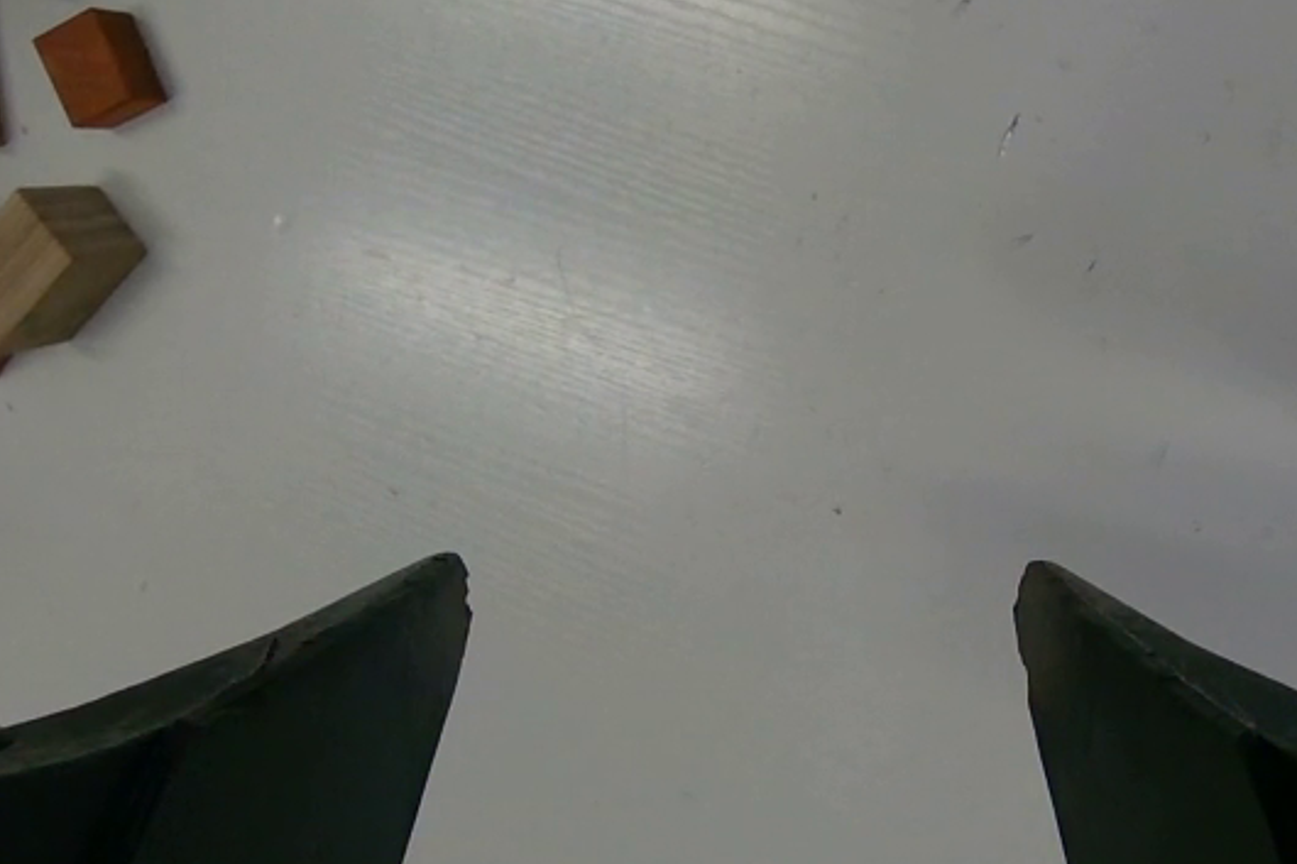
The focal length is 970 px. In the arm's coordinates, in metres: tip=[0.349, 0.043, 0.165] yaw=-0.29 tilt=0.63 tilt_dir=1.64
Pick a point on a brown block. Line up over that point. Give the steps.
Brown block: pixel (99, 62)
Spot straight below the gripper: (887, 379)
Offset right in the picture ≈ -0.257 m
Offset up in the picture ≈ 0.095 m
Picture right, in the arm's axes = (cos(yaw), sin(yaw)) = (cos(-0.29), sin(-0.29)) = (0.958, -0.286)
Picture up, in the arm's axes = (-sin(yaw), cos(yaw)) = (0.286, 0.958)
Move = offset right × picture right + offset up × picture up = -0.257 × (0.958, -0.286) + 0.095 × (0.286, 0.958) = (-0.219, 0.165) m
New position = tip + move = (0.349, 0.043) + (-0.219, 0.165) = (0.130, 0.208) m
Distance to move = √((-0.219)² + 0.165²) = 0.274 m
Already lined up (within 0.02 m)? 0.274 ≥ 0.02, so no
